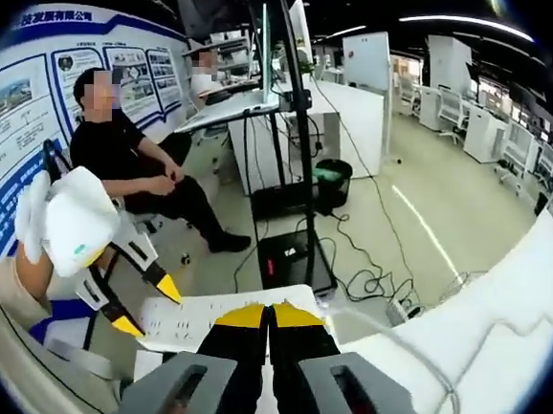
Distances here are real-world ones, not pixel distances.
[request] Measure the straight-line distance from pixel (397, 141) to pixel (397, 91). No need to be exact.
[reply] Somewhere around 202 cm.
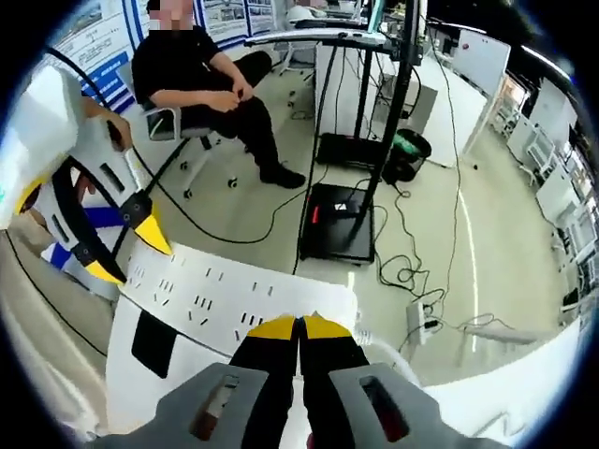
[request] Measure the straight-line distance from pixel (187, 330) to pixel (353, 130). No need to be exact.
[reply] Somewhere around 152 cm.
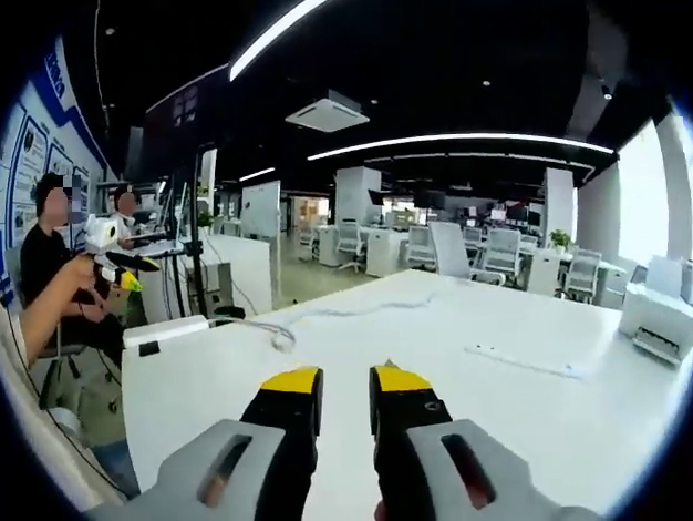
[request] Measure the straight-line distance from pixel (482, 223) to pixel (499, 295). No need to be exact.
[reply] Somewhere around 454 cm.
